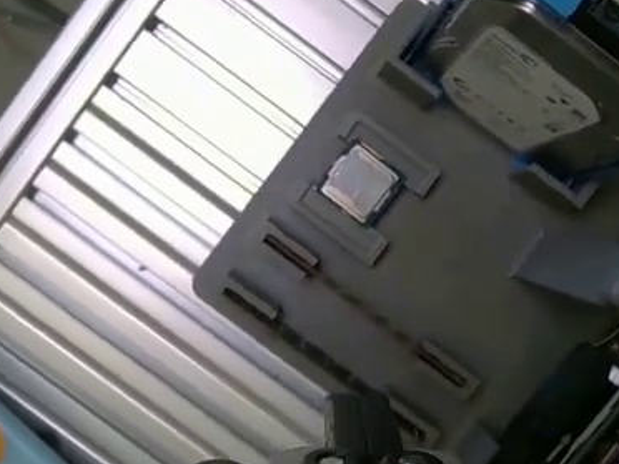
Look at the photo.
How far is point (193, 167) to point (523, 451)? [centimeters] 23.0 cm
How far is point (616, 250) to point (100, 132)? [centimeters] 27.5 cm
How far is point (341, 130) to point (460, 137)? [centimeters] 6.7 cm
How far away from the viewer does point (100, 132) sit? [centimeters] 37.5 cm
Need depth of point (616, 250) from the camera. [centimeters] 26.2 cm
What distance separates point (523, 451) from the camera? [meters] 0.320 m
